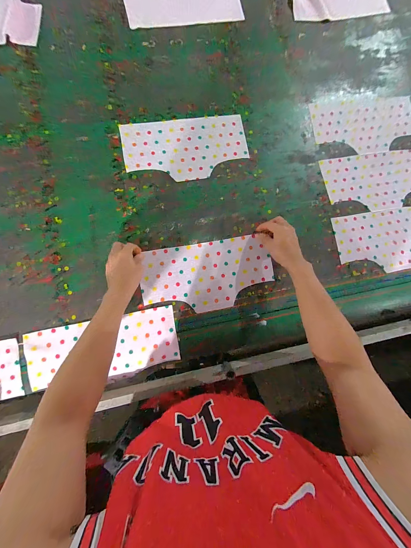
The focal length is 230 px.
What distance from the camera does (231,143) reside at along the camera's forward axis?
60.6cm

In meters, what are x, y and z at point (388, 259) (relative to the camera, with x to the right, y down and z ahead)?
(0.495, -0.040, 0.613)

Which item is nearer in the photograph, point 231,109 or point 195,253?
point 195,253

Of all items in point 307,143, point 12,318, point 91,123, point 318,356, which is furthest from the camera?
point 307,143

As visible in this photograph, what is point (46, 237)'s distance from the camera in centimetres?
53.4

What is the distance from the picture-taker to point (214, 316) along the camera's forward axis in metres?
0.55

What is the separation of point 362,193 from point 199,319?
22.19 inches

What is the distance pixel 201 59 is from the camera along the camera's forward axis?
62.7cm

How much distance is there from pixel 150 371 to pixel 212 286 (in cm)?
24.7

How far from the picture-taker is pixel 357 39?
0.68 m

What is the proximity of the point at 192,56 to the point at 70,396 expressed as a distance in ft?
2.79

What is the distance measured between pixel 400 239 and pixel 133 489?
78.9 cm

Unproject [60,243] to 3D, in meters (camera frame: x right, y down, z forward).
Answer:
(-0.341, -0.073, 0.535)

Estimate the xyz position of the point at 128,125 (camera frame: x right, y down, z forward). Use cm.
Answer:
(-19.7, -38.1, 58.2)

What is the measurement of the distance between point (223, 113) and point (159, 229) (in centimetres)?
36.7

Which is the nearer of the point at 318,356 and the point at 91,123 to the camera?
the point at 318,356

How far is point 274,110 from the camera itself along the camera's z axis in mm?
633

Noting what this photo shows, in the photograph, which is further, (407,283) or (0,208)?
(407,283)

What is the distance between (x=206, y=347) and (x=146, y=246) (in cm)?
28.4

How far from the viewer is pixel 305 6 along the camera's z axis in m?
0.67

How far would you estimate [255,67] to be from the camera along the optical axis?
649mm

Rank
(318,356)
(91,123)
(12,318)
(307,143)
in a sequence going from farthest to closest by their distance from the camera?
(307,143) > (91,123) > (12,318) > (318,356)

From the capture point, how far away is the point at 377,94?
673 mm
